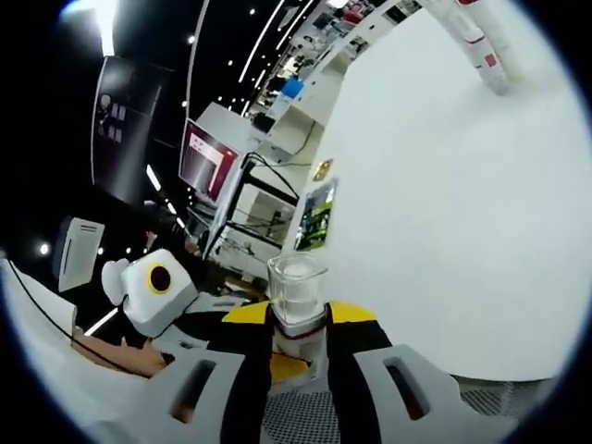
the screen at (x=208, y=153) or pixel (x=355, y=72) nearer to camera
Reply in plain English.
In the comparison between the screen at (x=208, y=153) and pixel (x=355, y=72), the closer to the camera is the screen at (x=208, y=153).
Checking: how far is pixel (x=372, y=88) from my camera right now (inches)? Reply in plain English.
The estimated depth of pixel (x=372, y=88) from the camera is 18.3 inches.
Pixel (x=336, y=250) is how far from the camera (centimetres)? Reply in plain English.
Pixel (x=336, y=250) lies at roughly 30.9 centimetres from the camera.
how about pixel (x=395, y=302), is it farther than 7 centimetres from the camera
Yes
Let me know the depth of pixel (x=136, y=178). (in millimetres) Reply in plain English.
From the lens, pixel (x=136, y=178) is about 573 millimetres away.
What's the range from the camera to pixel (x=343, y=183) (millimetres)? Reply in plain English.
Pixel (x=343, y=183) lies at roughly 383 millimetres from the camera.
